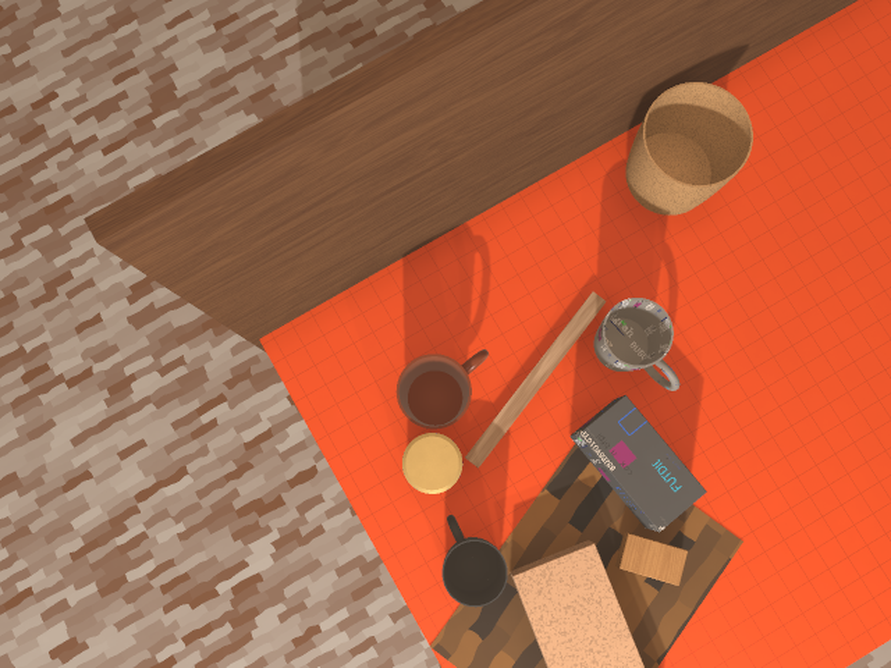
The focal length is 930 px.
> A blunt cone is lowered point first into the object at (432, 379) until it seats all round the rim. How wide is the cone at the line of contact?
3.1 inches
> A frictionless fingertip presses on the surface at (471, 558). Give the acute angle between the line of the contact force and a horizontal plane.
90°
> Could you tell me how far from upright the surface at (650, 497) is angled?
90°
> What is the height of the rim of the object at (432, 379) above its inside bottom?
3.9 inches
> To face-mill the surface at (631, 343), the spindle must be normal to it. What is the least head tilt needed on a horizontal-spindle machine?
90°
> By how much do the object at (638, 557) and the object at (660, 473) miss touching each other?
0.4 inches
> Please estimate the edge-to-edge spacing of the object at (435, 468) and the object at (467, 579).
1.1 inches
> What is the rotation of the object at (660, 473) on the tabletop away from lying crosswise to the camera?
51°
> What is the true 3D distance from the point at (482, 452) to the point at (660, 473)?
8.3 inches
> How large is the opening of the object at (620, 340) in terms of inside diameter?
3.0 inches
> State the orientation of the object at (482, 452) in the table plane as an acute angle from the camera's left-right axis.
52°
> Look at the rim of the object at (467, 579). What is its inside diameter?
2.7 inches
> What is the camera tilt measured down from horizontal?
82°
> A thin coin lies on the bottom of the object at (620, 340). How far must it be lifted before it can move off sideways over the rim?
3.8 inches
